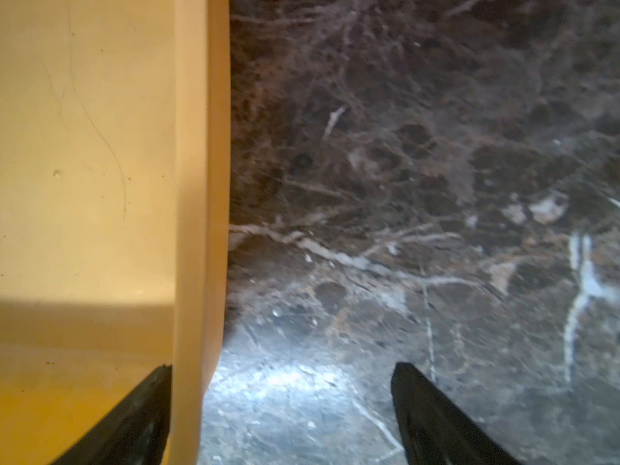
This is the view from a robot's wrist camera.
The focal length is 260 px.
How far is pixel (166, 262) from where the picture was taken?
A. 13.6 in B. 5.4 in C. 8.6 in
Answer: B
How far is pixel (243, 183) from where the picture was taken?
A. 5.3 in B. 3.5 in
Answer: A
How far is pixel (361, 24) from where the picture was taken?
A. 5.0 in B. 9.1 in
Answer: A
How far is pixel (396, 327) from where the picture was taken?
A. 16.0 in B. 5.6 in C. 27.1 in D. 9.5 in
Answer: B
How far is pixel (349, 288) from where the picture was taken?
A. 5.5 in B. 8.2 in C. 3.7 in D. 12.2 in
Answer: A
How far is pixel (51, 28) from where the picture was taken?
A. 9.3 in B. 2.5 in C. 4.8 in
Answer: C
